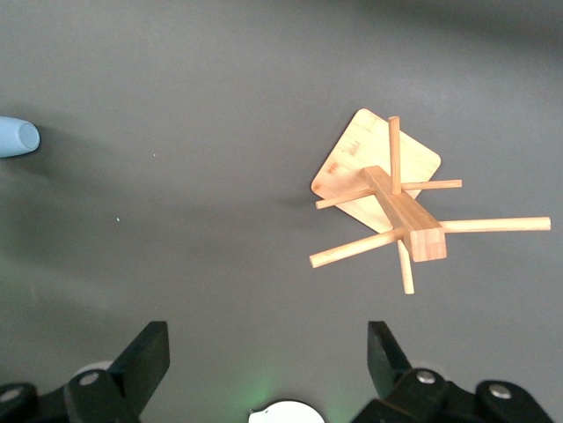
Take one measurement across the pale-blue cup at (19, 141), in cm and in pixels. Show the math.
Real size ~ 6.2 cm
Edge pixels: (19, 119), (19, 154)
Size in the image = 154 - 119 = 35 px
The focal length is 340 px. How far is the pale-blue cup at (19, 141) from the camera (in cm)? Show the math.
Depth = focal length * real size / size in the image = 340 * 6.2 / 35 = 60.2 cm
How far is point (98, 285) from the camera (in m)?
0.696
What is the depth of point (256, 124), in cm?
57.9
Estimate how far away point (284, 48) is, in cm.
54.4
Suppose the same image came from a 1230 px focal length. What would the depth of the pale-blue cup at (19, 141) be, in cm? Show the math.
Depth = focal length * real size / size in the image = 1230 * 6.2 / 35 = 217.9 cm
